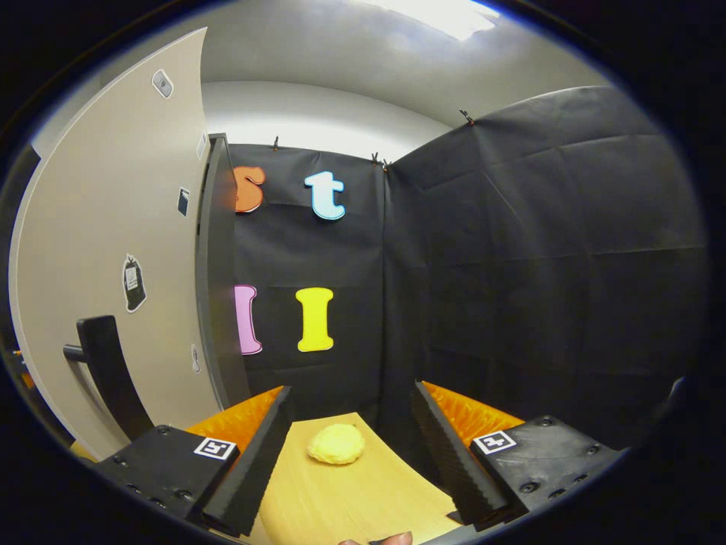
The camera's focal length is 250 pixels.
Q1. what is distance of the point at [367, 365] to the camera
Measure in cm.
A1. 97.7cm

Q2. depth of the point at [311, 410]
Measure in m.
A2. 0.851m

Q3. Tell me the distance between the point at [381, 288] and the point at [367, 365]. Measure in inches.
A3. 15.1in

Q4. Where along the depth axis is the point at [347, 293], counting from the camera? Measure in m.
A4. 0.959m

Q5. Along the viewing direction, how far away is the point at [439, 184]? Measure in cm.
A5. 76.4cm

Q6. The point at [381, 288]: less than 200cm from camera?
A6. yes

